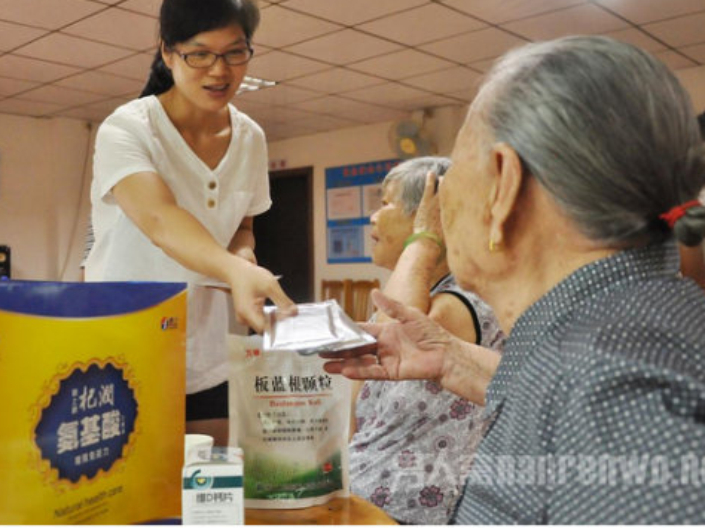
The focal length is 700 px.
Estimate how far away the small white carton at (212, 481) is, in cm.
75.3
